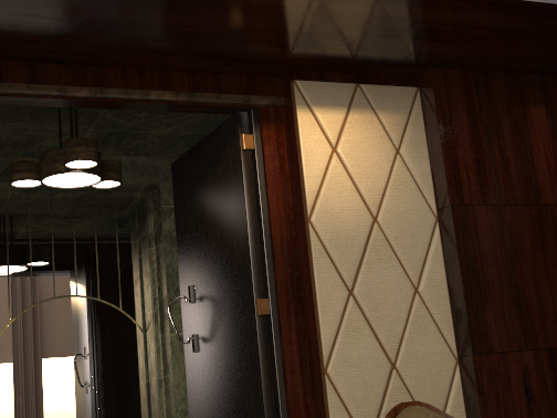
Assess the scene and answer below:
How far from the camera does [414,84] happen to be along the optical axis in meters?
4.26

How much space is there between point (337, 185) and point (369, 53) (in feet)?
1.80

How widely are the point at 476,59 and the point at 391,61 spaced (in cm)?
38

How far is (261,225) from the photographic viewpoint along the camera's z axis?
395cm

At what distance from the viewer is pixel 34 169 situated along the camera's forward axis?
442 cm

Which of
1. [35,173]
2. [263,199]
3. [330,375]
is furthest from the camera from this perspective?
[35,173]

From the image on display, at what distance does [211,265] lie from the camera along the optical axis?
4.25 metres

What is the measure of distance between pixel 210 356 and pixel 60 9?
1671 mm

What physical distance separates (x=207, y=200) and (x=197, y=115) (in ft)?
2.11

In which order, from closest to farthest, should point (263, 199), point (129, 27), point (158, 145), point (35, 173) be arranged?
point (129, 27) < point (263, 199) < point (35, 173) < point (158, 145)

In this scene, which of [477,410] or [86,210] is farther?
[86,210]

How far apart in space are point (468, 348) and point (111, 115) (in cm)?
200

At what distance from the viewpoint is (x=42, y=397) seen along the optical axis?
17.0ft

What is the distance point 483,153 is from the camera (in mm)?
4153

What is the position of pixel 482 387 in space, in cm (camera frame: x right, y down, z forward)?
(80, 70, 386)

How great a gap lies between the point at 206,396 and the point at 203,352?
19 cm

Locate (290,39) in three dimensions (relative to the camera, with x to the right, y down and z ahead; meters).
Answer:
(0.04, -0.65, 3.72)

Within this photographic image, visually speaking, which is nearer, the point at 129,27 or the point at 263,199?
the point at 129,27

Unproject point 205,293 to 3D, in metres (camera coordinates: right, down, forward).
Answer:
(-0.32, 0.37, 4.30)

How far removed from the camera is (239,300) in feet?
13.1

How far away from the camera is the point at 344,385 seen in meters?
3.73

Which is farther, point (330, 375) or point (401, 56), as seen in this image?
point (401, 56)

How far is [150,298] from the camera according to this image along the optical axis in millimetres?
5360
